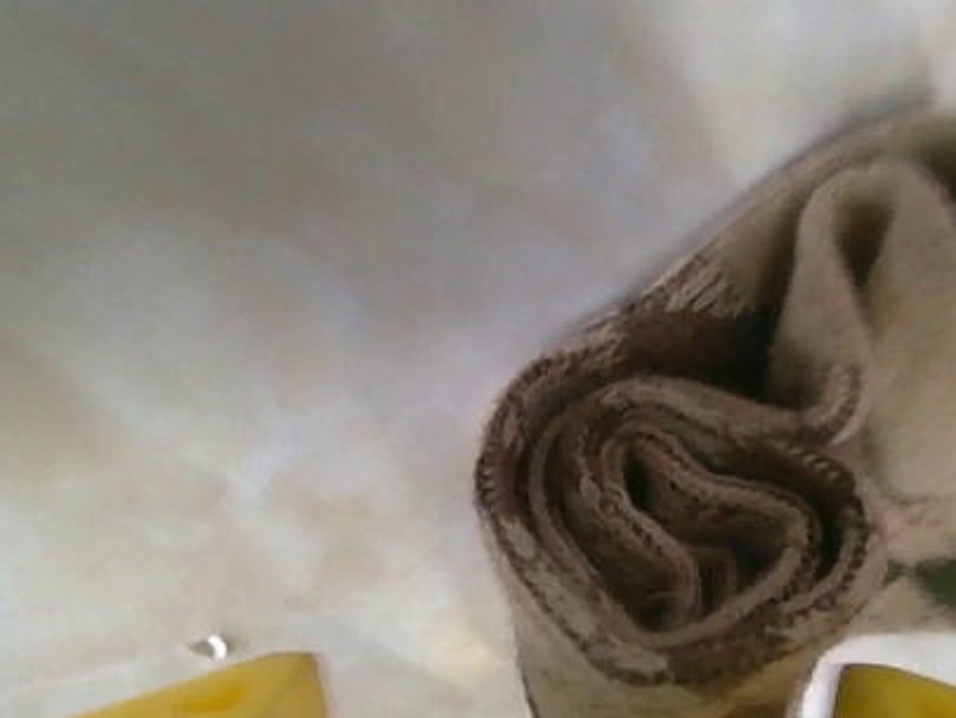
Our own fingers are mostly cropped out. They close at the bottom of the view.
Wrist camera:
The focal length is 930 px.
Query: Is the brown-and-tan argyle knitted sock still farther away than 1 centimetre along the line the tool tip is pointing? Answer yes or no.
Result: yes
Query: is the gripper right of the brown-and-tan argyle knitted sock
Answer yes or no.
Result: no
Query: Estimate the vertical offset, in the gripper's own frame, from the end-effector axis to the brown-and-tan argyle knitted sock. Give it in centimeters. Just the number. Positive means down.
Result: -2.6
